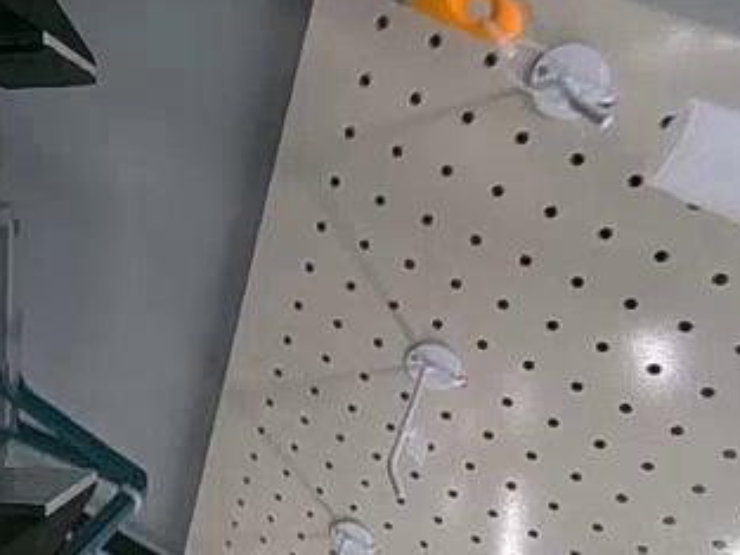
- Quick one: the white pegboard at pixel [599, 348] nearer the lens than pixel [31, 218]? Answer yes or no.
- yes
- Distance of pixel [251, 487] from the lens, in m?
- The depth is 0.411 m.
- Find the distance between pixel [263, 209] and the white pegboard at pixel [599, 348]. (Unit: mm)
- approx 211 mm
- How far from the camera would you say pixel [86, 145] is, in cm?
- Around 36.9 cm.
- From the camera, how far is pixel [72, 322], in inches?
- 17.6 in, roughly.
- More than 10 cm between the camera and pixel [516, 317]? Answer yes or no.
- yes
